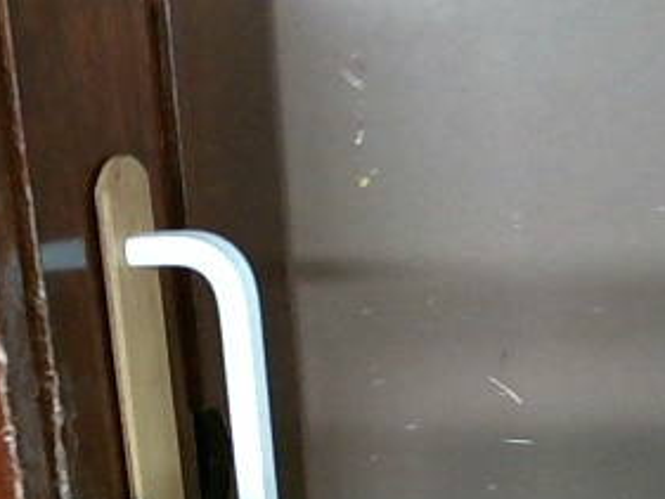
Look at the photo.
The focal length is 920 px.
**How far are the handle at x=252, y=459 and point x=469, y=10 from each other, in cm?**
20.5 cm

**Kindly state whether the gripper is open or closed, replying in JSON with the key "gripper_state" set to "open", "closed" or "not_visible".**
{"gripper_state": "not_visible"}

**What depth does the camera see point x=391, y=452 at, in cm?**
39.6 cm

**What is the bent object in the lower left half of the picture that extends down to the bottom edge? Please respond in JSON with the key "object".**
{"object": "white handle"}

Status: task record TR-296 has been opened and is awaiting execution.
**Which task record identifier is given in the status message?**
The task record identifier is TR-296.

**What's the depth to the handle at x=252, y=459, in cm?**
23.3 cm

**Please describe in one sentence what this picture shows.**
The picture shows a close view of a white handle on a gold-coloured plate, mounted on dark brown wood beside a grey panel with scratches and small marks.

